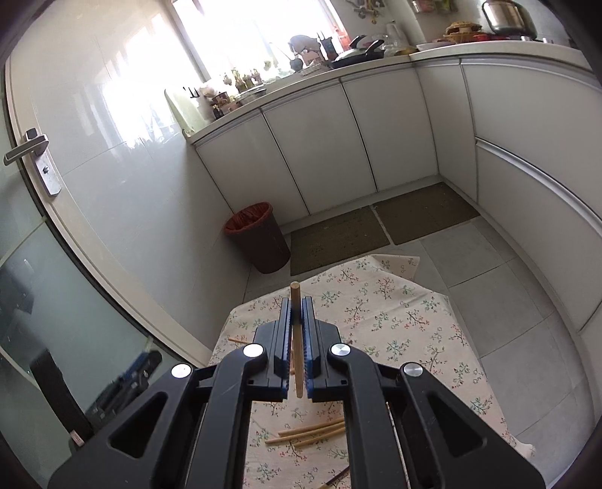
From the viewpoint of this photo, the surface at (341, 408) is 356 millimetres away.
The estimated distance from the surface at (405, 175) to the surface at (111, 338) is 1413 millimetres.
The z-distance from the camera to the surface at (111, 338) is 338 millimetres.
From the viewpoint of this photo, the surface at (294, 259) is 1205 millimetres away.
Seen from the camera, the surface at (155, 117) lies at a depth of 777 millimetres.
